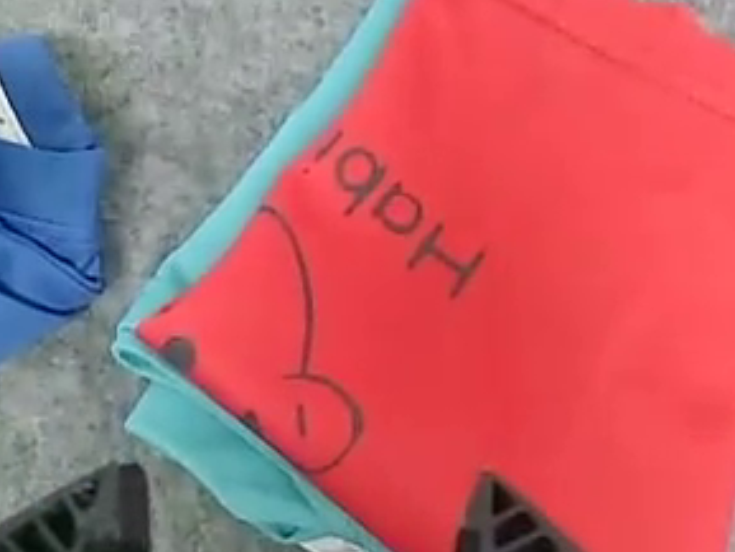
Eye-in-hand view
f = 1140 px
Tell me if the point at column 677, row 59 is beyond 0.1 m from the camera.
yes
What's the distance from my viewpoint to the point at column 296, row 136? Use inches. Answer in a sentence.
The camera sees the point at column 296, row 136 at a depth of 12.6 in.
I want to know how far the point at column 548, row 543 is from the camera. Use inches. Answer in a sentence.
From where the picture was taken, the point at column 548, row 543 is about 4.6 in away.
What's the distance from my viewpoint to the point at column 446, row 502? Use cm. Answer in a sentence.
The point at column 446, row 502 appears at a camera distance of 27.3 cm.
